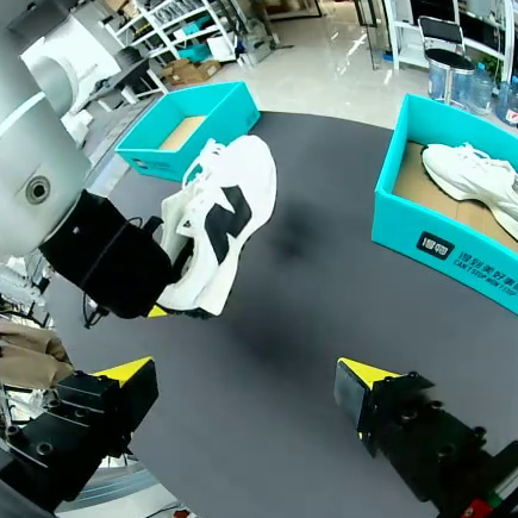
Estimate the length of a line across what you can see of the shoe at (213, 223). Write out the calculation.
Actual size ~ 12.1 cm
Opposite edges: (166, 200), (246, 240)
Size in pixels = sqrt((246 - 166)**2 + (240 - 200)**2) = 89 px
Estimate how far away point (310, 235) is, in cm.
46.3
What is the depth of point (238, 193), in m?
0.32
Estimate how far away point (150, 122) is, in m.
0.73
